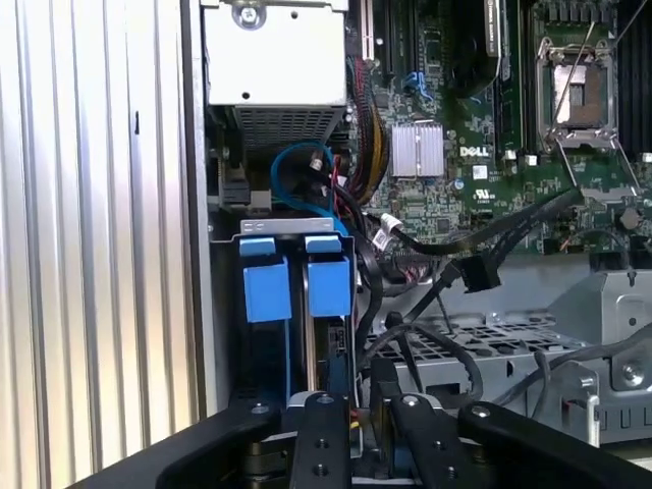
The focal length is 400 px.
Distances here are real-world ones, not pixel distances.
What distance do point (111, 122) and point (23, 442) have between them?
0.870ft

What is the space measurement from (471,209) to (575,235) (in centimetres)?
10.2

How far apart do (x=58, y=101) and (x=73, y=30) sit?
0.059 m

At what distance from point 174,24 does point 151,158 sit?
11.4 cm

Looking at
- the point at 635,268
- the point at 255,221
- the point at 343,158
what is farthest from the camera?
the point at 635,268

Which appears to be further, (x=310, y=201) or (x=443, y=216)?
(x=443, y=216)

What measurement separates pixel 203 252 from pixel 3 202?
9.71 inches

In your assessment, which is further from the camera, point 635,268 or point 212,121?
point 635,268

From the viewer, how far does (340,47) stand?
0.182 m

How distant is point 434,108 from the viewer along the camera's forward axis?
338 mm

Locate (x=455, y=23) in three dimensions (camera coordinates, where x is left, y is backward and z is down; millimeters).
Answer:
(-101, -310, -175)

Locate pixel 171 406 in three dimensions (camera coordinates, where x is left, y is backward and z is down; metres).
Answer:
(0.130, -0.336, 0.133)

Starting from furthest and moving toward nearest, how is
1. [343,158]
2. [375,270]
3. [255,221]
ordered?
[343,158], [375,270], [255,221]

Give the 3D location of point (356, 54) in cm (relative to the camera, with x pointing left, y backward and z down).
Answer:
(-1.9, -25.9, -12.6)

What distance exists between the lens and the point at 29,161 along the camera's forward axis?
0.314 metres

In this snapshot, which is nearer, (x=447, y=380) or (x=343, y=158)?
(x=447, y=380)

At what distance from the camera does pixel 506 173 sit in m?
0.349

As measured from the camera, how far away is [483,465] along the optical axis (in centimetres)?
10.2

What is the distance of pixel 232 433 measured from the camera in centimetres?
10.0

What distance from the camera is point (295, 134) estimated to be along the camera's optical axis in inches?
8.92

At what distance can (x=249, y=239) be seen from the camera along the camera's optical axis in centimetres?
18.6

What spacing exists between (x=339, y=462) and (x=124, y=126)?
329 millimetres

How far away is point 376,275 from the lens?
0.746 feet
